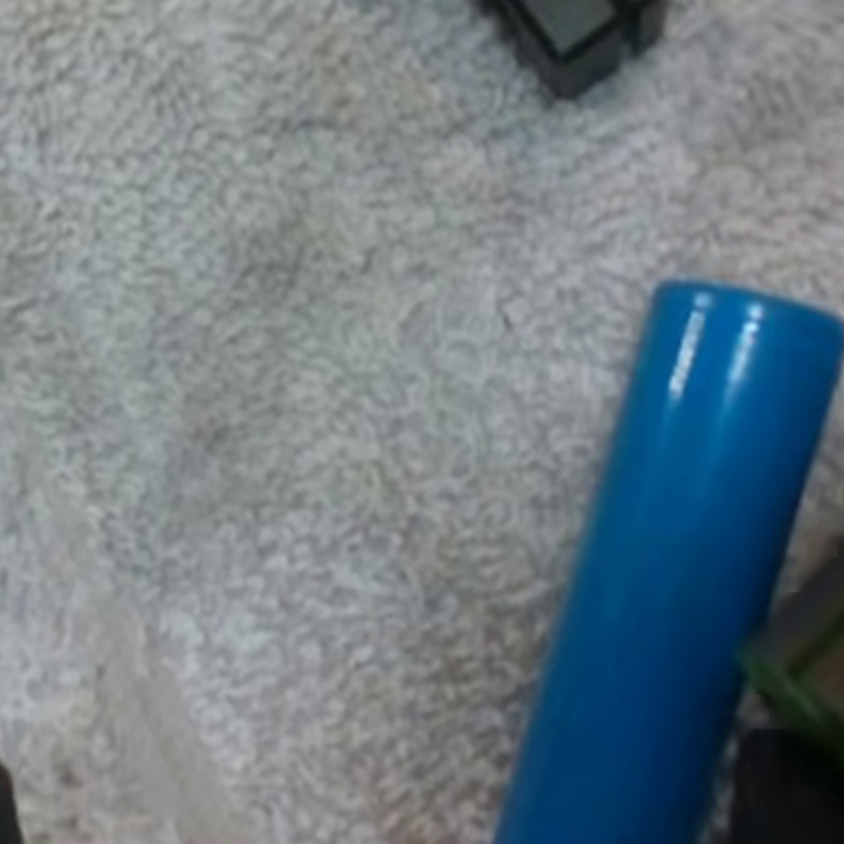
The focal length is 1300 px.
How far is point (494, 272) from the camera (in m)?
0.136
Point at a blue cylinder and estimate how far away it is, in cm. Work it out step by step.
Location: (740, 366)
Edge pixels: (569, 597), (737, 647)
Apparent size = √((737 - 569)² + (647 - 597)²) = 175 px
Real size ≈ 1.6 cm
Depth = focal length × real size / apparent size = 1300 × 1.6 / 175 = 11.9 cm
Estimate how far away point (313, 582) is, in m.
0.140
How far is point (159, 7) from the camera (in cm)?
14.4
